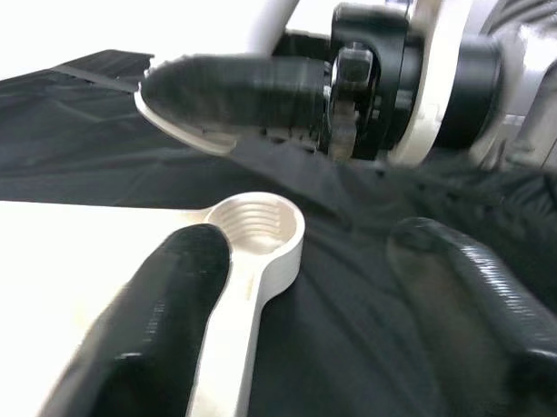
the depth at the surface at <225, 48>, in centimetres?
13 centimetres
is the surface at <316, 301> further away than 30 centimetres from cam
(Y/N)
N
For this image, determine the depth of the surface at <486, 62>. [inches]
5 inches
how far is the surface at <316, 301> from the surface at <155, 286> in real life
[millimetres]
165 millimetres
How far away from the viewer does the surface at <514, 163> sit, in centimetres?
14 centimetres
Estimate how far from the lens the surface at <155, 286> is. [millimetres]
67 millimetres
